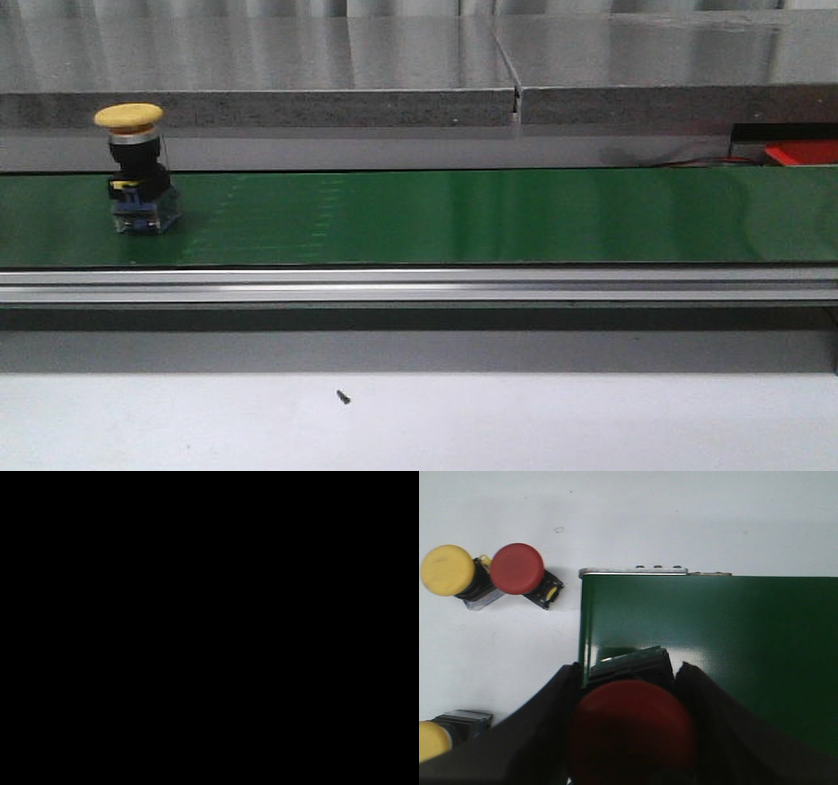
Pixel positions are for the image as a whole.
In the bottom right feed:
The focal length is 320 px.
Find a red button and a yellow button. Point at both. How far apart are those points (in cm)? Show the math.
Red button: pixel (632, 733), depth: about 9.2 cm
Yellow button: pixel (447, 570), depth: about 23.2 cm
Gap in the image plane: about 14.6 cm
Depth gap = 23.2 - 9.2 = 14.0 cm
Distance = sqrt(gap in the image plane^2 + depth gap^2) = sqrt(14.6^2 + 14.0^2) = 20.2 cm
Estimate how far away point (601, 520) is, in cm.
31.5
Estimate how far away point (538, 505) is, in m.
0.316
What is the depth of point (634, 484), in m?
0.322
